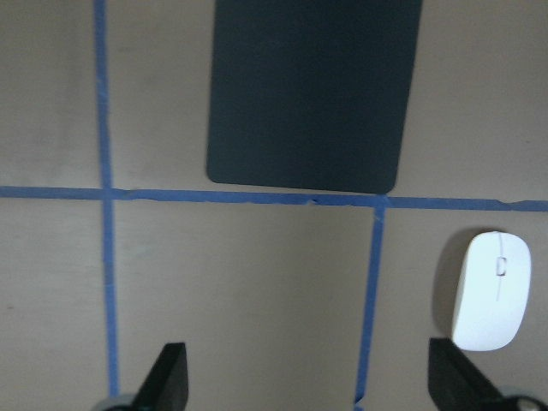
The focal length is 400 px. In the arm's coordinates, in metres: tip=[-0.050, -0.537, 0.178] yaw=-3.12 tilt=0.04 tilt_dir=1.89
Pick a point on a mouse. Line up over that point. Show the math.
Mouse: pixel (495, 273)
Spot straight below the gripper: (287, 238)
Error right in the image ~ 0.172 m
Error up in the image ~ -0.028 m
Image right, in the arm's axes = (cos(yaw), sin(yaw)) = (cos(-3.12), sin(-3.12)) = (-1.000, -0.022)
Image up, in the arm's axes = (-sin(yaw), cos(yaw)) = (0.022, -1.000)
Move = error right * image right + error up * image up = 0.172 * (-1.000, -0.022) + (-0.028) * (0.022, -1.000) = (-0.173, 0.024) m
New position = tip + move = (-0.050, -0.537) + (-0.173, 0.024) = (-0.223, -0.513) m
Distance to move = sqrt((-0.173)**2 + 0.024**2) = 0.175 m
Lined up before the move (within 0.02 m)? 0.175 >= 0.02, so no
